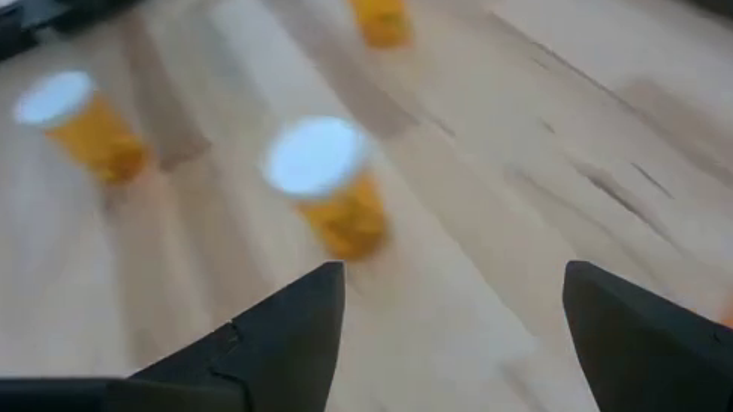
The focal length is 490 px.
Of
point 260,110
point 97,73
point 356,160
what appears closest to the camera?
point 356,160

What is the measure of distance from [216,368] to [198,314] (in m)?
0.224

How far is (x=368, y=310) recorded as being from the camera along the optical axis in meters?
0.244

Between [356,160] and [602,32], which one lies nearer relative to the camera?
[356,160]

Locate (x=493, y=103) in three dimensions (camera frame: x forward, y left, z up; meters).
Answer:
(0.300, -0.080, 0.064)

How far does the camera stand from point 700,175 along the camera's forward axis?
0.231m

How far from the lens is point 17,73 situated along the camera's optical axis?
50.6 centimetres

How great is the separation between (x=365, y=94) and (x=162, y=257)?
0.166m

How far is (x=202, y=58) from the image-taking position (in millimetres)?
427

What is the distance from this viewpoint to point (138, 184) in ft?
1.151

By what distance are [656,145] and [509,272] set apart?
109 millimetres

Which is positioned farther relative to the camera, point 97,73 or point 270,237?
point 97,73

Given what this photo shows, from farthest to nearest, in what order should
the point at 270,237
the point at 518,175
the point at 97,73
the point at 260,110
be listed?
the point at 97,73 → the point at 260,110 → the point at 270,237 → the point at 518,175

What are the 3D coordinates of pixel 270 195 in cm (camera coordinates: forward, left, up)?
(30.8, 5.8, 0.7)

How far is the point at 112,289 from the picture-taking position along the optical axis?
30.0cm

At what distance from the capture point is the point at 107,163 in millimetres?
348

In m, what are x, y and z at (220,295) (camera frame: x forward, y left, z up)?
(0.275, 0.078, -0.048)

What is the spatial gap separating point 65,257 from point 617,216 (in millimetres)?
330

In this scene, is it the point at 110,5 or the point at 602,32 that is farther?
the point at 110,5

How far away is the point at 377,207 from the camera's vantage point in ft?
0.827

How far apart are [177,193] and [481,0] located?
0.857 ft

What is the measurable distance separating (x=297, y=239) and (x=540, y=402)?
153mm

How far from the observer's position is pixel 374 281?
25.2cm
